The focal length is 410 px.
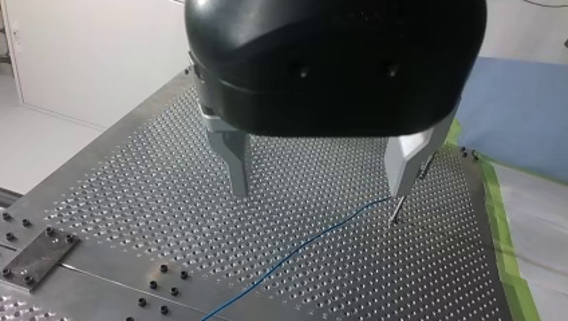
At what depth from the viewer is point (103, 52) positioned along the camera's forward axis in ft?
5.682

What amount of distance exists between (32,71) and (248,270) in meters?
1.791

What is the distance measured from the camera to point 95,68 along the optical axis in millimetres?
1785

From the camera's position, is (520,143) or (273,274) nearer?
(273,274)

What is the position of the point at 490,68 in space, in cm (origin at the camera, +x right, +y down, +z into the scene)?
(68.3, -35.3, 138.1)

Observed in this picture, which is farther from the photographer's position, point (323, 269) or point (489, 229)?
point (489, 229)

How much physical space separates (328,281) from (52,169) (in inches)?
60.21

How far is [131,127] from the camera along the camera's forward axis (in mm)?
841

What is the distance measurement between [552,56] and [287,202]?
4.309 ft

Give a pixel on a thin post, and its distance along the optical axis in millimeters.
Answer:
[397,211], 770 millimeters

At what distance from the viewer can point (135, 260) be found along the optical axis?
22.84 inches

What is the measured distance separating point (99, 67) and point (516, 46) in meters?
1.679

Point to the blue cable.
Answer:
(295, 252)

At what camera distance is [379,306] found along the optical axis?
607mm

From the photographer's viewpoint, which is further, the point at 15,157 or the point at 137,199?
the point at 15,157

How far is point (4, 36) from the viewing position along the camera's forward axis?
2.025 meters

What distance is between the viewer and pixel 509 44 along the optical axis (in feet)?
4.913

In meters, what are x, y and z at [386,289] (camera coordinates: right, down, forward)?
(0.153, 0.182, 0.637)

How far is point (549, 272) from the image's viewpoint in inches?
30.09
